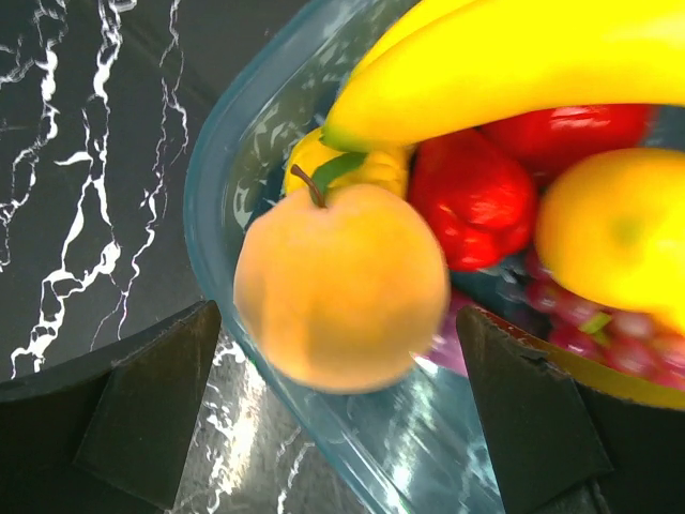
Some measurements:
Work out how far the red fruit at pixel (x=471, y=197) is from the camera's viewpoint.
=> 6.9 inches, roughly.
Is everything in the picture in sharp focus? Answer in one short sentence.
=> No, the nearby fruit and parts of the container look soft and blurry.
How far from the red fruit at pixel (x=471, y=197) is the spot at pixel (x=503, y=59)?
=> It comes to 2.5 inches.
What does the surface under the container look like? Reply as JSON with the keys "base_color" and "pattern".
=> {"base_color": "black", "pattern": "white marble-like veins"}
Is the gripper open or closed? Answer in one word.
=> Open
closer to camera: the point at (x=57, y=369) or the yellow round at pixel (x=615, y=229)?
=> The point at (x=57, y=369) is nearer.
